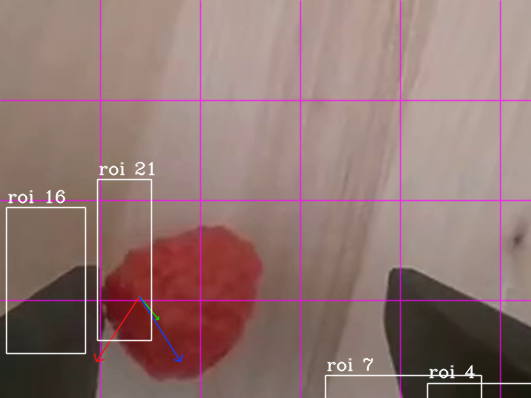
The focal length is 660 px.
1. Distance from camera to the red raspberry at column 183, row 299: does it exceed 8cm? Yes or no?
Yes.
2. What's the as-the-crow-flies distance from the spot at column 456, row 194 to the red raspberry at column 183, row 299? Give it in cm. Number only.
5.9
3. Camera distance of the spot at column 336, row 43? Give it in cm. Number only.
12.7
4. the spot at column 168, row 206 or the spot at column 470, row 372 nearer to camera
spot at column 470, row 372
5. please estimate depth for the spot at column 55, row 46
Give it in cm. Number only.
11.7
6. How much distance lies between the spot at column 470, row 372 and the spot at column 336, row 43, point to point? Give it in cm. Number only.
6.7
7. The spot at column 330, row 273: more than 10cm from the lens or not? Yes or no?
Yes.
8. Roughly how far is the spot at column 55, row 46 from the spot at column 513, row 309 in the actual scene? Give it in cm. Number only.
10.2
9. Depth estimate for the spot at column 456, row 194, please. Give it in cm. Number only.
13.4
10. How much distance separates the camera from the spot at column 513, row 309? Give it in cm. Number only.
13.7
